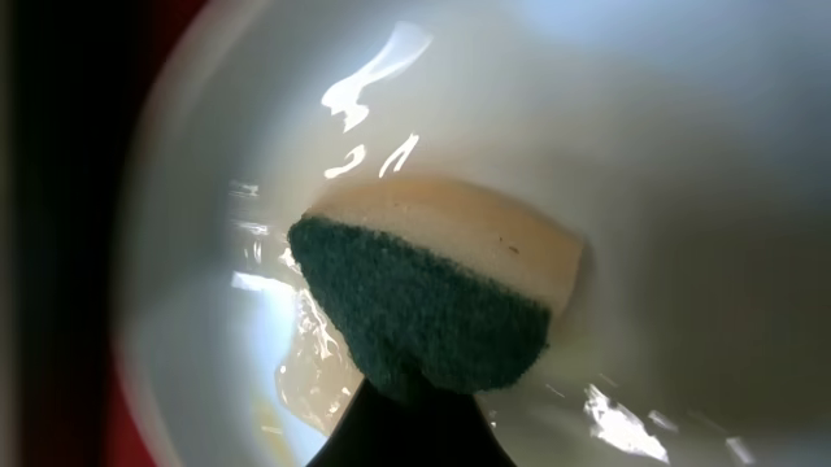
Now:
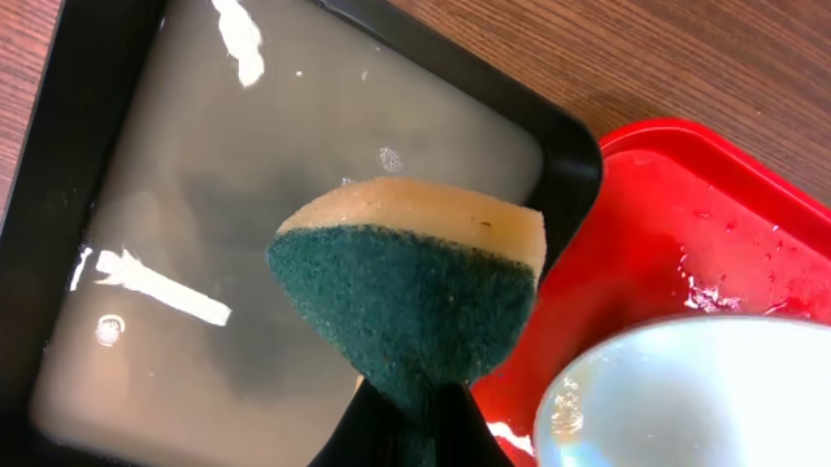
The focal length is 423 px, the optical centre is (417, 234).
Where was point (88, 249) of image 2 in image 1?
out of view
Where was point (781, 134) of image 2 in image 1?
out of view
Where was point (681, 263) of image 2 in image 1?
out of view
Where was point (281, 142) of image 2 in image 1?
out of view
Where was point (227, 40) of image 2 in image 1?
out of view
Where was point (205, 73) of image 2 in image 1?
out of view
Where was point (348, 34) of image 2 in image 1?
out of view
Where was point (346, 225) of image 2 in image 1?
moved
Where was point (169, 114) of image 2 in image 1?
out of view
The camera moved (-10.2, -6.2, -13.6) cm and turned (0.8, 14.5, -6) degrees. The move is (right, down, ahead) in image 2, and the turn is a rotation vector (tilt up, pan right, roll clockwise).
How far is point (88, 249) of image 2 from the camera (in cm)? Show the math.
Same point in image 1: out of view, so can't triangulate
Depth ≈ 18.9 cm
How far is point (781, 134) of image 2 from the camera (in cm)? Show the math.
Same point in image 1: out of view, so can't triangulate
Depth ≈ 20.2 cm
